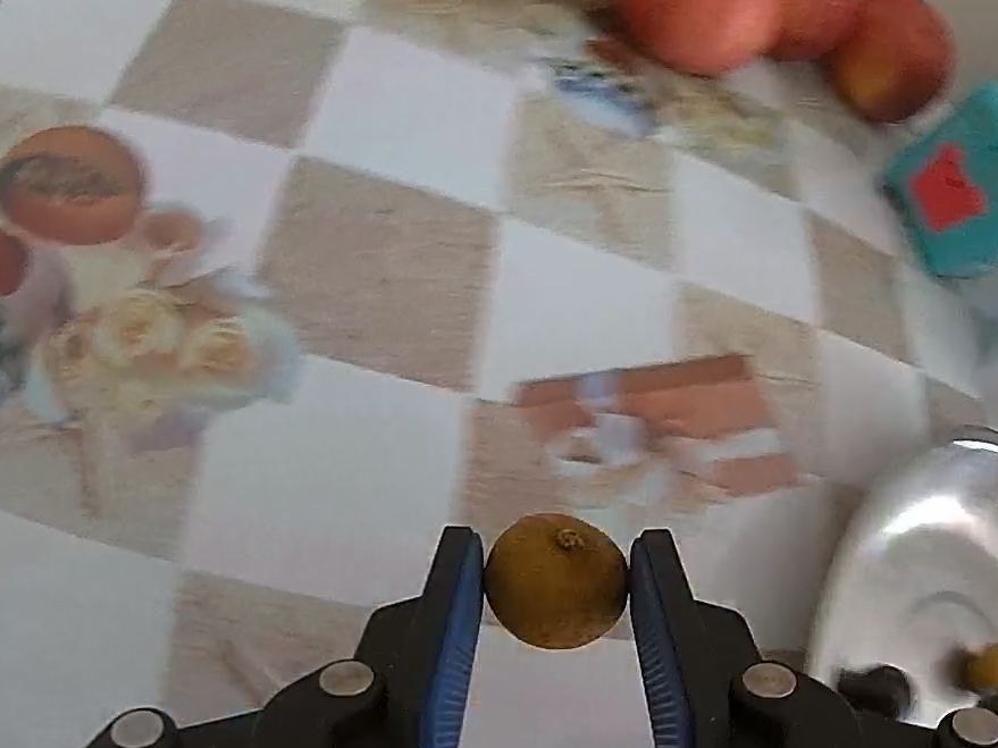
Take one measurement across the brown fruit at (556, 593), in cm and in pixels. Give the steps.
True span ≈ 2.5 cm
Opposite edges: (556, 514), (556, 648)
Span in pixels = 648 - 514 = 134 px
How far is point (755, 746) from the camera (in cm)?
7.2
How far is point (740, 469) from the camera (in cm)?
22.1
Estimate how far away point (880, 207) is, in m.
0.33
